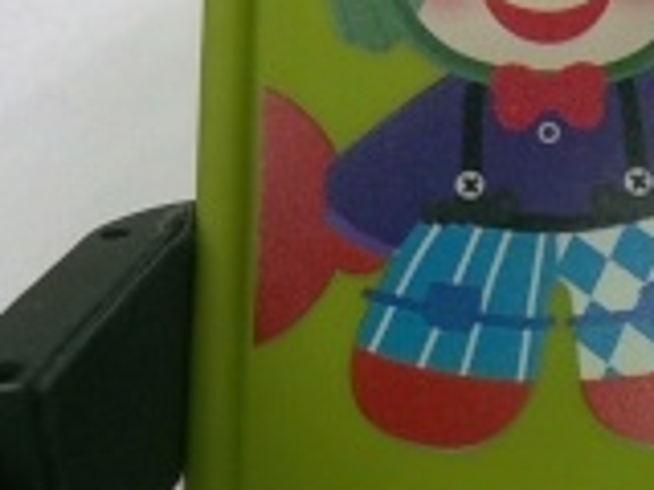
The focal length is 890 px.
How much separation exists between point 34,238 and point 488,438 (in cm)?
16.9

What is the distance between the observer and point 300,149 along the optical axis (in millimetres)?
90

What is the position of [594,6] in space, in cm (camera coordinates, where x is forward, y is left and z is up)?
(8.7, -2.8, 2.5)

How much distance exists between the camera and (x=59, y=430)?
0.217 ft

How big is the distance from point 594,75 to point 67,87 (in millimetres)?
200

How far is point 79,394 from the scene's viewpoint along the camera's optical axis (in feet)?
0.225

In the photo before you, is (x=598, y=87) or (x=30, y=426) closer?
(x=30, y=426)

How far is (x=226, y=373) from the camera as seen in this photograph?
0.089 m

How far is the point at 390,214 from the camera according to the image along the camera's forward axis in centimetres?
8.8

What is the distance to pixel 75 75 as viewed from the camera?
0.857 feet

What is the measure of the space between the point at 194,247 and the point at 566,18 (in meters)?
0.044

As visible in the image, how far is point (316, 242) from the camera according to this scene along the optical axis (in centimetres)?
8.9

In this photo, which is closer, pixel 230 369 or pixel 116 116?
pixel 230 369

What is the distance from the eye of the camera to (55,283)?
8.0 cm

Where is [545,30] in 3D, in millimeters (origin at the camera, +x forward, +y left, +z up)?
(88, -22, 22)

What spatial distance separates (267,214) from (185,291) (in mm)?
11

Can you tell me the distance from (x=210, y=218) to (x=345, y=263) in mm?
14

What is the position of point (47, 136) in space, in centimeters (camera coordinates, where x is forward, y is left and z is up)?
(24.9, 7.3, 2.9)

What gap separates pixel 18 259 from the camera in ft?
0.743

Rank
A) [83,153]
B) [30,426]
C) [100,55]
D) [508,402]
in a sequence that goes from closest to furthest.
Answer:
1. [30,426]
2. [508,402]
3. [83,153]
4. [100,55]

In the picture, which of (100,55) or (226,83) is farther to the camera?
(100,55)

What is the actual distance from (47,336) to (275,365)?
0.025 metres

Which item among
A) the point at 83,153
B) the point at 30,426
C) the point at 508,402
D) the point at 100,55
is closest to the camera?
the point at 30,426
